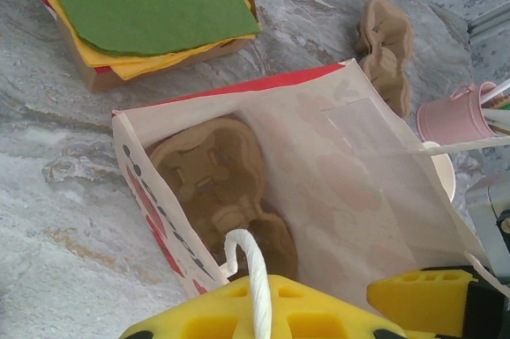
If someone dragged the brown pulp cup carrier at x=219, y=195 to the white twisted-paper handle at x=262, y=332, would that drag bring the object closer to the camera or farther from it?
closer
Which side of the gripper jaws is the brown pulp cup carrier on in the image, right or left?
left
